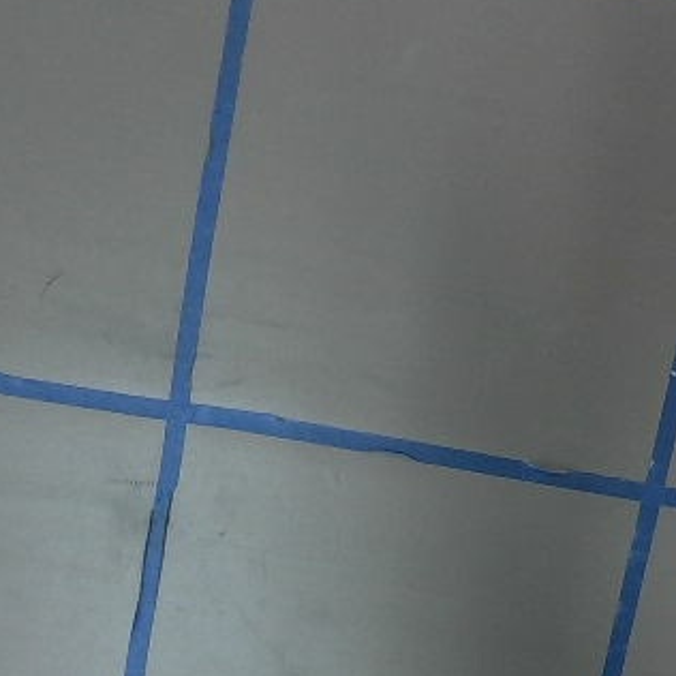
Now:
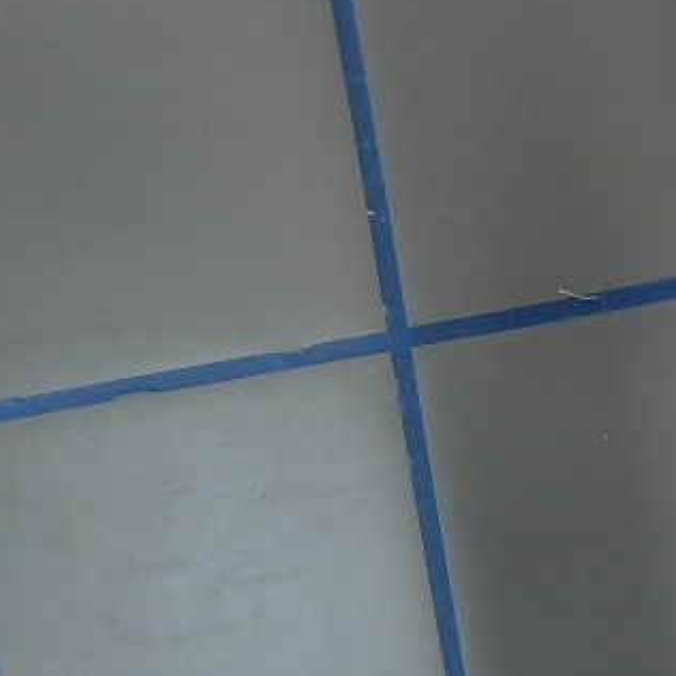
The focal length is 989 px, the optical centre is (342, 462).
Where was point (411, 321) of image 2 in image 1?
[670, 483]
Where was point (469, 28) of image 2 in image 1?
out of view
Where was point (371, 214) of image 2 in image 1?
[673, 374]
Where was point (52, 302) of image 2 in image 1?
[350, 342]
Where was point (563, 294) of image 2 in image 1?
out of view
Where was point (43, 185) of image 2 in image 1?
[387, 233]
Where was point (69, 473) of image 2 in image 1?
[299, 505]
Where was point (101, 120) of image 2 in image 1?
[466, 196]
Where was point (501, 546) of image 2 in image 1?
out of view
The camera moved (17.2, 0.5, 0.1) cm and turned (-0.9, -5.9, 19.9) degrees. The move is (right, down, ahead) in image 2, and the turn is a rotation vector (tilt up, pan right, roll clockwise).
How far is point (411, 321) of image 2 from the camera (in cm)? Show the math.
In image 1: (670, 483)
Lens distortion: small
With the camera's turn undone = (670, 483) rotated by (0.9, 5.9, -19.9) degrees = (770, 333)
Parallax in x = 770 − 411 = 359 px
Pixels from centre = 770 − 342 = 428 px
Depth = (focal length × move right − pixels from centre × move ahead) / parallax = (989 × 17.2 − 428 × 0.1) / 359 = (17010.8 − 42.8) / 359 = 16968 / 359 = 47.3 cm
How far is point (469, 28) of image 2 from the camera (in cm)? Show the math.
In image 1: out of view, so can't triangulate
Depth by eye ≈ 45.2 cm
